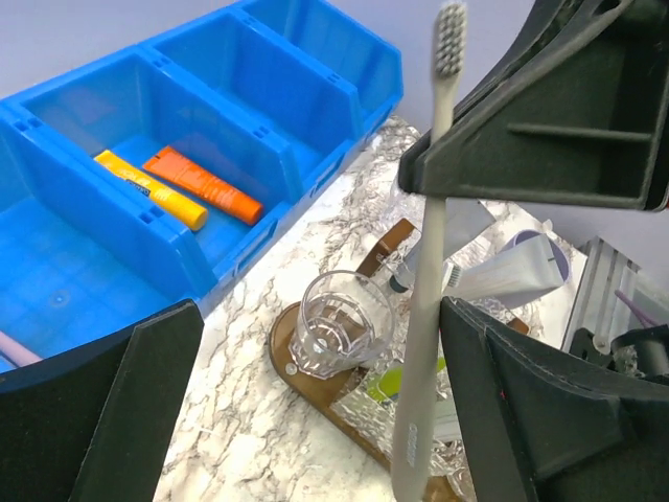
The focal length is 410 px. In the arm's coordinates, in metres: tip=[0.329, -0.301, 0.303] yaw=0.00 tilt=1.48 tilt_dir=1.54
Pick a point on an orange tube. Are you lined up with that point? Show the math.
Orange tube: pixel (204, 186)
Going straight down, the gripper lands at: (237, 446)
Gap right in the image ≈ -0.076 m
Gap up in the image ≈ 0.271 m
Image right, in the arm's axes = (cos(yaw), sin(yaw)) = (cos(0.00), sin(0.00)) = (1.000, 0.000)
Image up, in the arm's axes = (-sin(yaw), cos(yaw)) = (0.000, 1.000)
Move = gap right × image right + gap up × image up = -0.076 × (1.000, 0.000) + 0.271 × (0.000, 1.000) = (-0.076, 0.271) m
Goal = tip + move = (0.329, -0.301) + (-0.076, 0.271) = (0.253, -0.030) m
Distance to move = √((-0.076)² + 0.271²) = 0.281 m
Lined up (within 0.02 m)? 0.281 ≥ 0.02, so no
